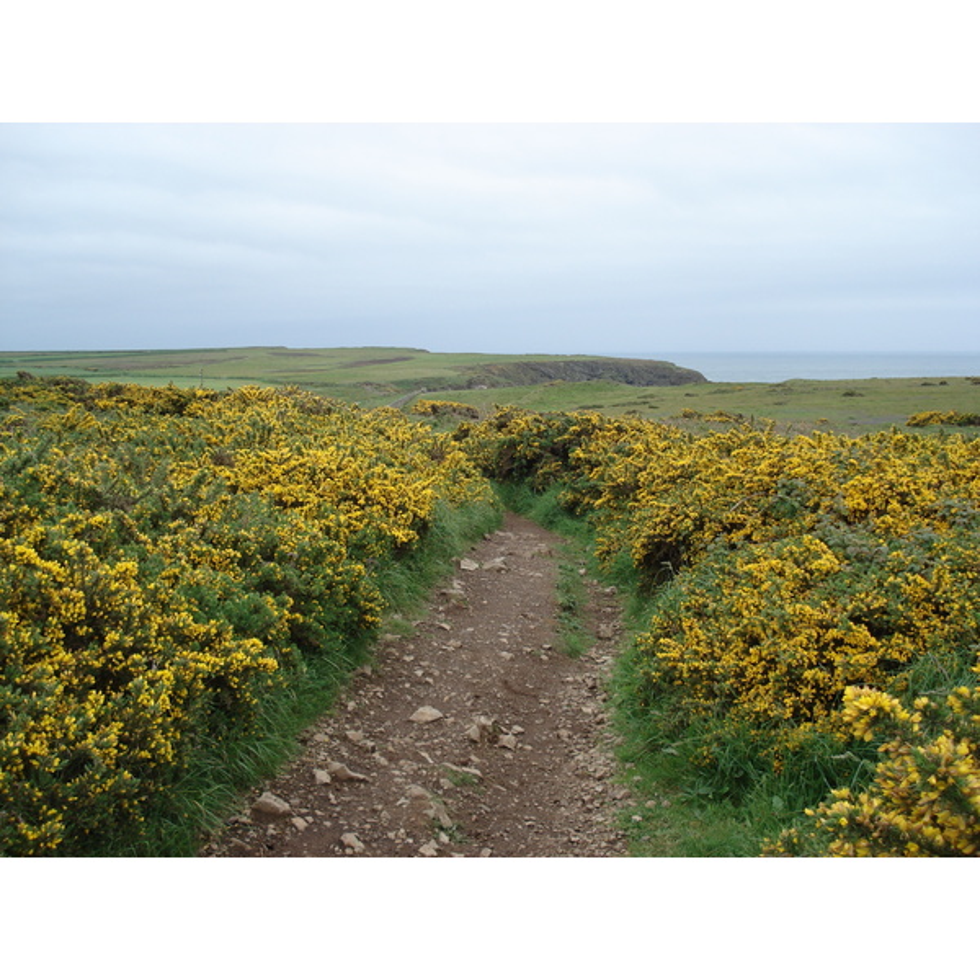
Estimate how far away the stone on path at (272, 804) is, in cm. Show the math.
Edges: (255, 799), (292, 814)
Actual span ~ 25.1 cm
Apparent span = sqrt((292 - 255)**2 + (814 - 799)**2) = 40 px
Focal length ~ 740 px
Depth = focal length * actual span / apparent span = 740 * 25.1 / 40 = 464.4 cm
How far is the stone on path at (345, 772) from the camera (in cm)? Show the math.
Edges: (328, 765), (367, 781)
Actual span ~ 30.5 cm
Apparent span = sqrt((367 - 328)**2 + (781 - 765)**2) = 42 px
Depth = focal length * actual span / apparent span = 740 * 30.5 / 42 = 537.4 cm
